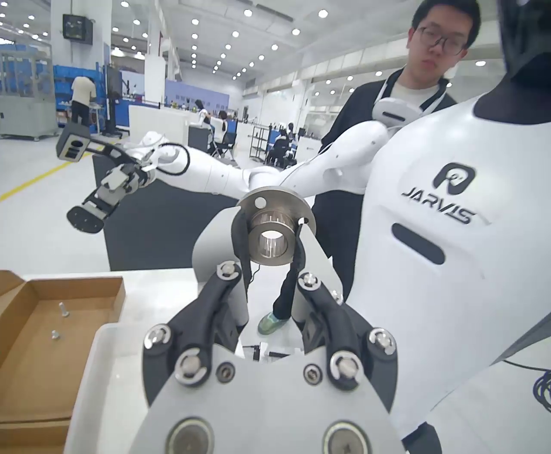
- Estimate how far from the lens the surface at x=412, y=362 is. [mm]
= 250
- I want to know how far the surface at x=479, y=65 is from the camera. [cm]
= 293.9
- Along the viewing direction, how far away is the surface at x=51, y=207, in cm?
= 204.2
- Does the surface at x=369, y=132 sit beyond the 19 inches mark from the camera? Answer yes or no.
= No.
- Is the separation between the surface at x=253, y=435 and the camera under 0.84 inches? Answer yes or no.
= No.
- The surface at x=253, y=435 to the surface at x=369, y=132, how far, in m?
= 0.441
